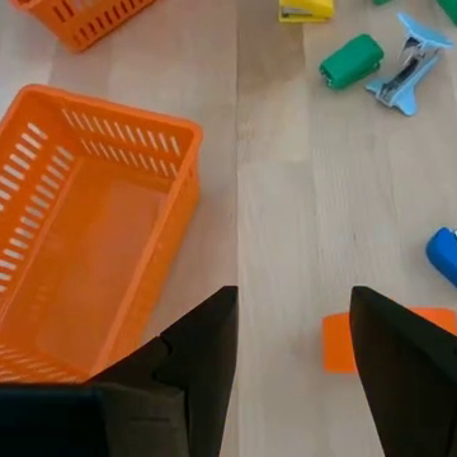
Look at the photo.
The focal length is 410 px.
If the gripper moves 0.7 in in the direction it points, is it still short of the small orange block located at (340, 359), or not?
yep
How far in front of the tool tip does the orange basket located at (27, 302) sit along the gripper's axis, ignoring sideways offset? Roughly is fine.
5 in
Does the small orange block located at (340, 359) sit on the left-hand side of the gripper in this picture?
nope
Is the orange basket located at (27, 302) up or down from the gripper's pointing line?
down
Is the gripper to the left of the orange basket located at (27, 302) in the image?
nope
